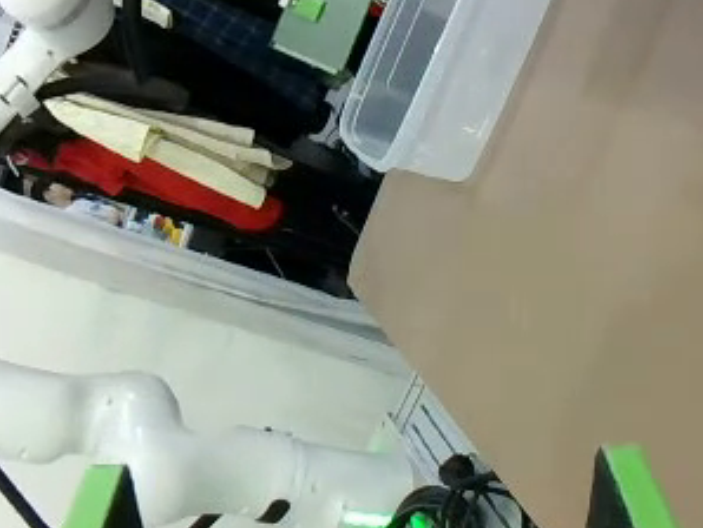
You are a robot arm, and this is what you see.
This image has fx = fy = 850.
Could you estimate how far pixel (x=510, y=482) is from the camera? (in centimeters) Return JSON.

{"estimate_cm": 65.6}

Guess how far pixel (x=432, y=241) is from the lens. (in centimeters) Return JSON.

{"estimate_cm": 92.1}

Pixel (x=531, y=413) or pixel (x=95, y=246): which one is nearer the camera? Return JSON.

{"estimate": "pixel (x=531, y=413)"}

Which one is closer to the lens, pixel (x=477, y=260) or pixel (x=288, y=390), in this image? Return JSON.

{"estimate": "pixel (x=477, y=260)"}

